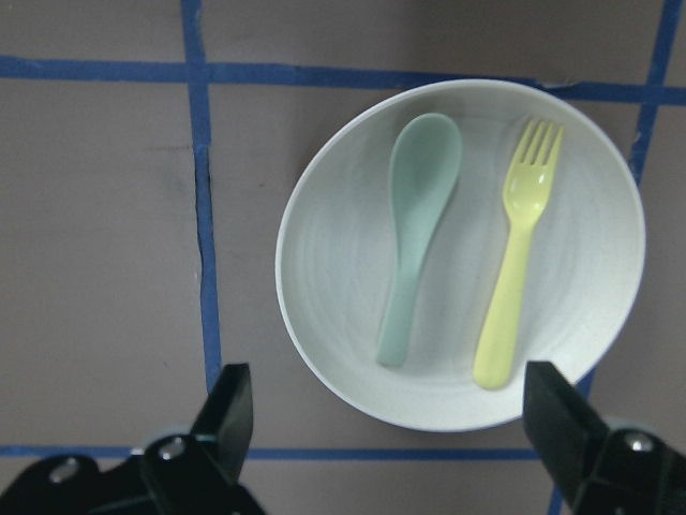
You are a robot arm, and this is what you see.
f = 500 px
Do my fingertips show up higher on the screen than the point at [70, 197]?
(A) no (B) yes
(A)

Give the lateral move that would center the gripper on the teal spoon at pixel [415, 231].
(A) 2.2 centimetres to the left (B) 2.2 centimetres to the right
(B)

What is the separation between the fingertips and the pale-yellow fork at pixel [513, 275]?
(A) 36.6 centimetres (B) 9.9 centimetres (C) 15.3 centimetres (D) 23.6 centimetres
(C)

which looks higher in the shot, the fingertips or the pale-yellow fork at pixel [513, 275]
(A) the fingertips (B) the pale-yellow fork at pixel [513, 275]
(B)

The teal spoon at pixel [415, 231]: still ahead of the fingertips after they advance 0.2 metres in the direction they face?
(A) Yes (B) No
(B)

